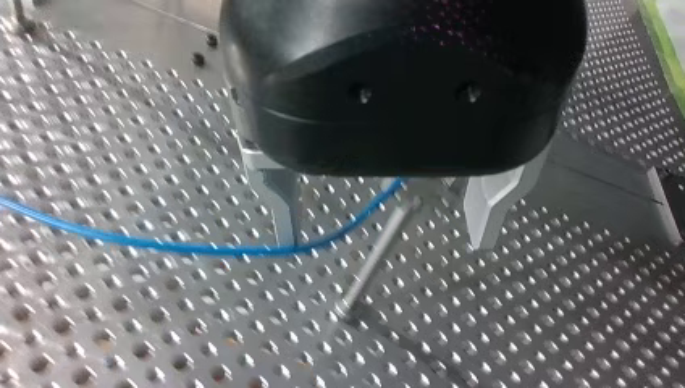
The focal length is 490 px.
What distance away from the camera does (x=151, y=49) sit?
393 millimetres

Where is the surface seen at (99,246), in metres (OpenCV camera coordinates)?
(-0.139, 0.023, 0.278)

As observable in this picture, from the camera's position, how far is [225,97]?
38.4 cm

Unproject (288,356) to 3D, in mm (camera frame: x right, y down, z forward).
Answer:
(-32, 83, 271)

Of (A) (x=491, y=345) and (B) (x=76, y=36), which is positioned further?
(B) (x=76, y=36)

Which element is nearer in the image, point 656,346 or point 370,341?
point 370,341

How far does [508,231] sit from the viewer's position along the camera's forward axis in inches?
15.24

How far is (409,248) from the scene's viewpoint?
1.134 ft

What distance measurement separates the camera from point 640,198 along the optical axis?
474 millimetres

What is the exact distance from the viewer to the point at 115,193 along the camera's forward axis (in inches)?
11.88

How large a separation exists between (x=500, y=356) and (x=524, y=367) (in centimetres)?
1.7

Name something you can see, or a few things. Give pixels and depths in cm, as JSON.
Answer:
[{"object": "thin post", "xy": [375, 259], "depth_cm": 25.8}]

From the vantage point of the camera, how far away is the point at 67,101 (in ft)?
1.099

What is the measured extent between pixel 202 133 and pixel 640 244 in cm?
37.6

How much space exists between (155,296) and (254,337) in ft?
0.191

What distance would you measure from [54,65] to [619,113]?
566 mm

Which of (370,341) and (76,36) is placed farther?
(76,36)

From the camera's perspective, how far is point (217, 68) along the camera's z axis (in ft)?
1.324
